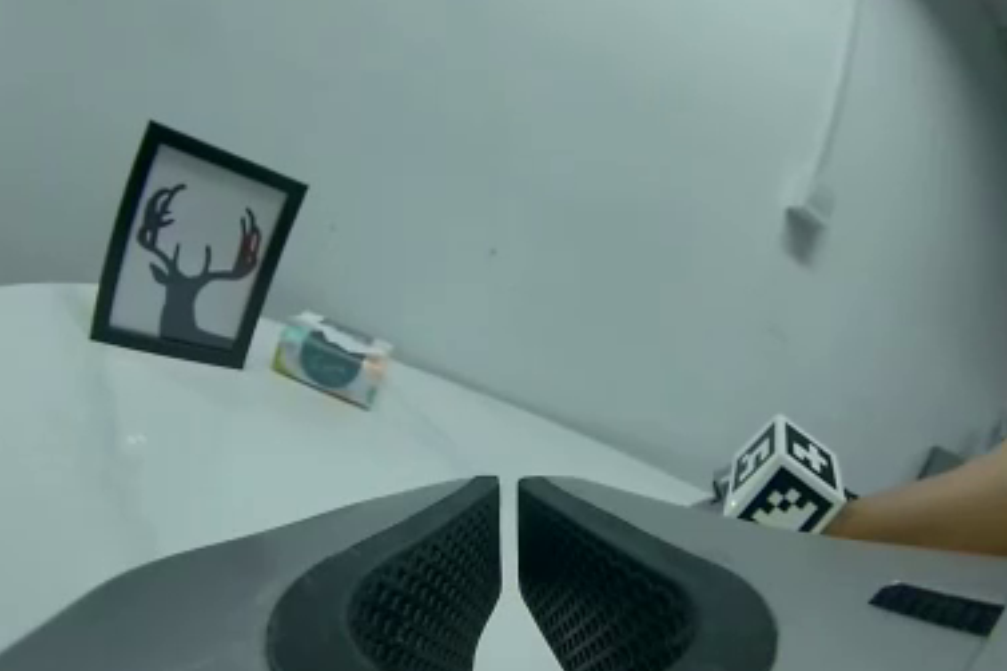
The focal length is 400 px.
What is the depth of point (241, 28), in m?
0.532
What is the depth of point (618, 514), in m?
0.081
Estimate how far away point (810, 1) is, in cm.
64.6
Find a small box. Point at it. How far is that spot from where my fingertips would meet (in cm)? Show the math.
Where the fingertips would meet: pixel (527, 467), depth ≈ 11.0 cm
Small box: pixel (335, 359), depth ≈ 41.1 cm
Forward = object depth - fingertip depth = 41.1 - 11.0 = 30.1 cm
Right of the fingertips ≈ -18.4 cm
Down from the fingertips ≈ 3.0 cm
Straight-line distance = √(forward² + right² + down²) = √(30.1² + (-18.4)² + 3.0²) = 35.4 cm
